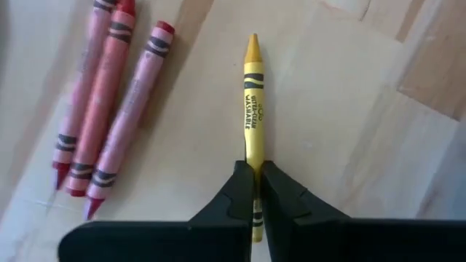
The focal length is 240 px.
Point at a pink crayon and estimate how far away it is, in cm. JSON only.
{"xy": [95, 48], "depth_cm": 9.6}
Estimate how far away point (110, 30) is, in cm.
9.5
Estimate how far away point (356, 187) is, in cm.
11.0
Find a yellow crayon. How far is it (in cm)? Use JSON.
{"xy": [253, 59], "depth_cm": 9.7}
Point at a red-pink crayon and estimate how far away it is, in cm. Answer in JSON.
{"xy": [124, 128], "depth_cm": 9.6}
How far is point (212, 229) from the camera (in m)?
0.035
